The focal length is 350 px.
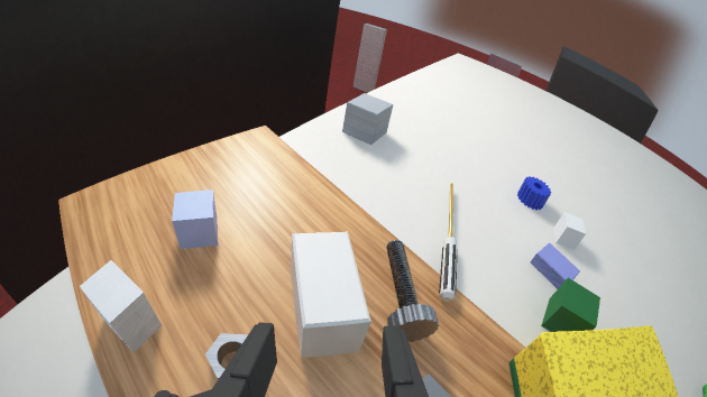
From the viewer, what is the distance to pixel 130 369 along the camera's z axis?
0.15m

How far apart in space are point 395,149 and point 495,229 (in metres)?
0.13

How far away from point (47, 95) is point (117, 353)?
17.66 inches

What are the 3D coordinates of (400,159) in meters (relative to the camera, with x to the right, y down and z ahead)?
(0.046, -0.039, 0.343)

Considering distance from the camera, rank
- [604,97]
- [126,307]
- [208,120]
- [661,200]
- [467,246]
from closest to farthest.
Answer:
[126,307] < [467,246] < [661,200] < [208,120] < [604,97]

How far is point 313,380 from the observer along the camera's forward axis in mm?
168

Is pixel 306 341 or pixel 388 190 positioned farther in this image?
pixel 388 190

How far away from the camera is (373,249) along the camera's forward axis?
247mm

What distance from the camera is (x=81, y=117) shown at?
427 millimetres

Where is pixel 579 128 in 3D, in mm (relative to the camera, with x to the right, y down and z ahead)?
(413, -129, 533)

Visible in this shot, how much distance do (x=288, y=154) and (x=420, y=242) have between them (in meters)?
0.15

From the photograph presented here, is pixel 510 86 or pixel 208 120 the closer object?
pixel 510 86

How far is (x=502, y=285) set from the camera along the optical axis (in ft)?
0.78

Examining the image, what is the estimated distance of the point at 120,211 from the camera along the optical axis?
9.11 inches

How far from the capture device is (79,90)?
0.40 m

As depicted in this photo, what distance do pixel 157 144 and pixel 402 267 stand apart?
581 millimetres

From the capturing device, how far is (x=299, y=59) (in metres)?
0.84
